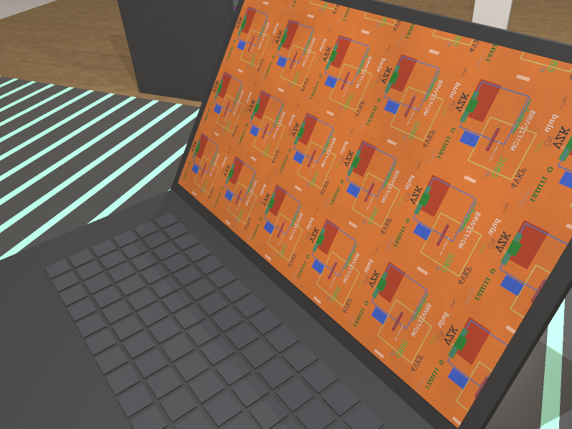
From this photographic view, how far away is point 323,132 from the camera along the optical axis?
0.36 m

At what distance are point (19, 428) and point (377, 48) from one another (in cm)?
31.7

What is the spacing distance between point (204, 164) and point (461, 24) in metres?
0.25

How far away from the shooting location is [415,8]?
380.8cm

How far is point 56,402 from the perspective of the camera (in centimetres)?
30.4

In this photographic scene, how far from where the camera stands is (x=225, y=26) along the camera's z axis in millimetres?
2318

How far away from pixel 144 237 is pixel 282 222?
0.13 meters

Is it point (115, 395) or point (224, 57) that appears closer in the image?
point (115, 395)

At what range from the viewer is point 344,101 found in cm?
34.6

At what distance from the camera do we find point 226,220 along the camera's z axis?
0.42 m

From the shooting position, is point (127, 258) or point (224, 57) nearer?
point (127, 258)

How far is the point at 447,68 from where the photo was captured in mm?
293

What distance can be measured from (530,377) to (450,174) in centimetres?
13.9

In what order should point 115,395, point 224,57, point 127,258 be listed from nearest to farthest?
point 115,395, point 127,258, point 224,57

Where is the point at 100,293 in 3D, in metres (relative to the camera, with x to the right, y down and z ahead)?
(-0.138, 0.059, 0.376)

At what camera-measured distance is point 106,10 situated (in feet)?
14.12

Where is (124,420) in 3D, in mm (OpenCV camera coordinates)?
(-93, 118, 292)

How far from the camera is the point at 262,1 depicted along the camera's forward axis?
420 mm

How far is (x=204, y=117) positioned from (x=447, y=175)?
25.0 centimetres

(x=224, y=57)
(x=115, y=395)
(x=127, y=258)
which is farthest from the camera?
(x=224, y=57)

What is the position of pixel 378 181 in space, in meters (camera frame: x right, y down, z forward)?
(0.058, -0.020, 0.319)

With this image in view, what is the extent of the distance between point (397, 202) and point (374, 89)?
7.8cm
